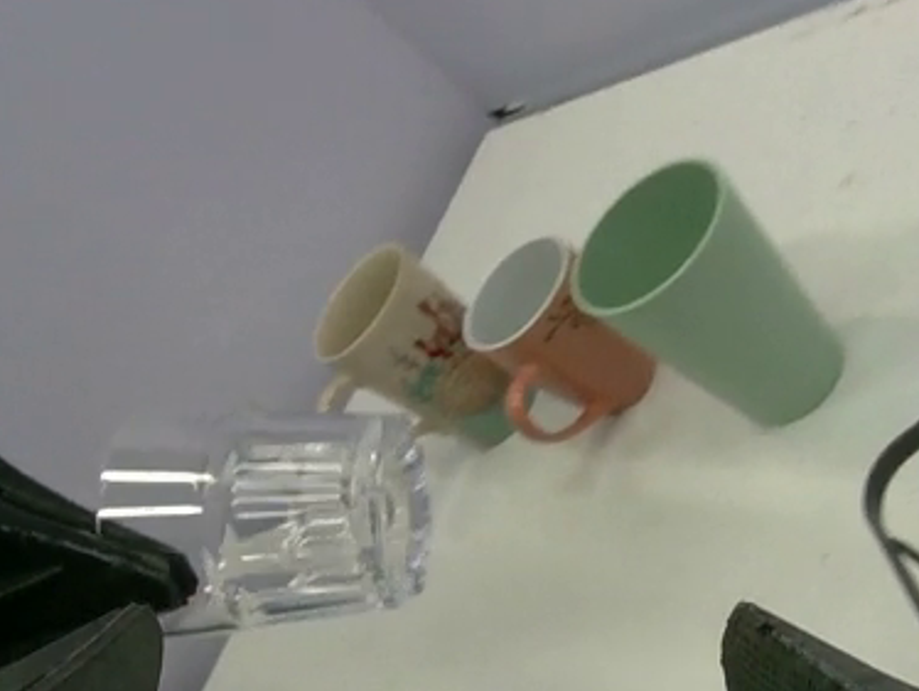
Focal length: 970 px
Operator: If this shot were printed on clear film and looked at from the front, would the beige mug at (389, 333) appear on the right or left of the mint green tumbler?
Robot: Left.
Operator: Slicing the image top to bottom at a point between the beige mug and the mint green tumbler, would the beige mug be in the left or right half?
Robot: Left.
